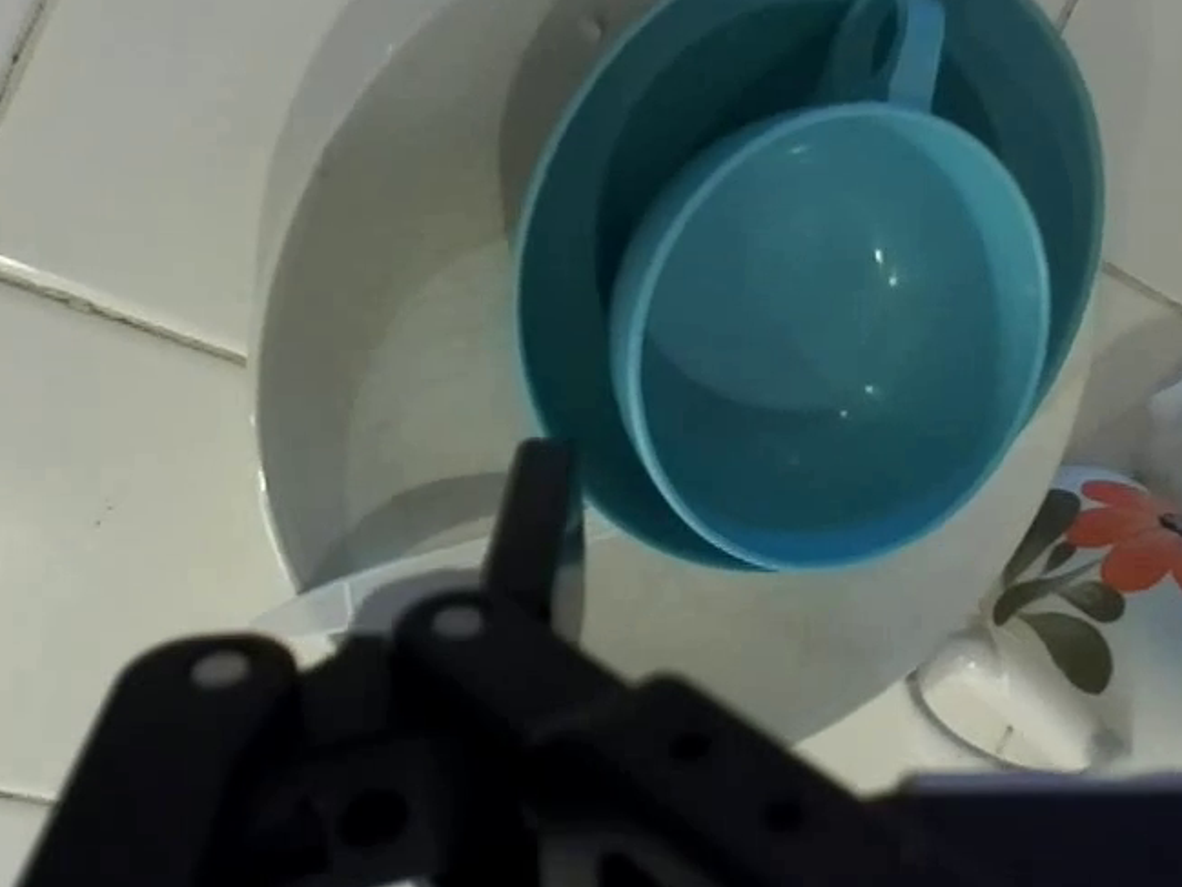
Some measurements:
Would you mind estimating how wide the blue teacup seen at (827, 350) is? A rough figure will do. Say it as you would aloud. Answer: ten centimetres
Point to a white tiled counter. Answer: (35, 525)
Find the distance between the pale plate seen at (401, 341) and the camera. A rough figure will do. Say it as you would aloud. Answer: twenty-nine centimetres
